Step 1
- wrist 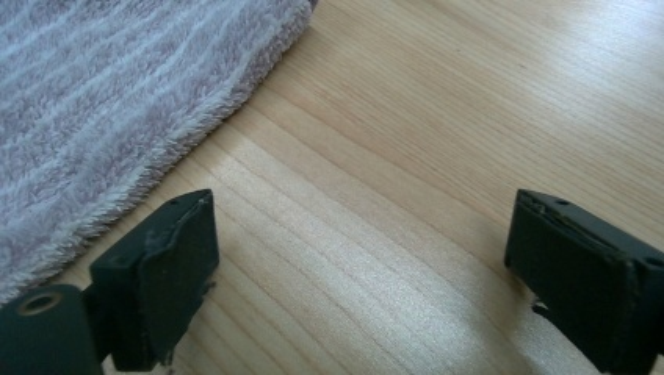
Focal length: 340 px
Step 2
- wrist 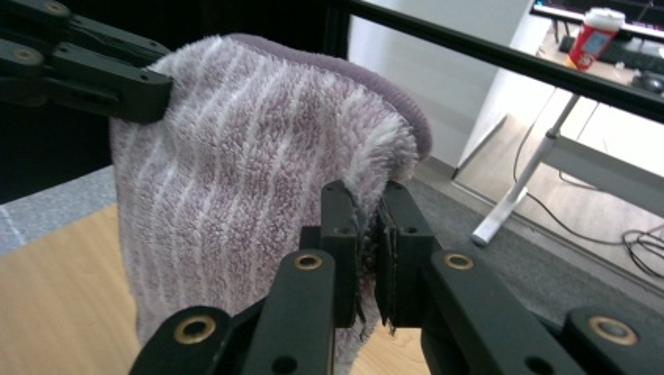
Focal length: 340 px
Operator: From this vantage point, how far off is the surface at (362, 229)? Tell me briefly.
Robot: 9.1 cm.
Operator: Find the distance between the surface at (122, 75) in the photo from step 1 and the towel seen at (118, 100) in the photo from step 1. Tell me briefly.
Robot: My estimate is 1.2 cm.
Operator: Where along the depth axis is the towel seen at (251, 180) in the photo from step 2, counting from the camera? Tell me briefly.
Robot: Roughly 12.4 cm from the viewpoint.
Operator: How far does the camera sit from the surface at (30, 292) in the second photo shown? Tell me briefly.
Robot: It's about 42.7 cm away.
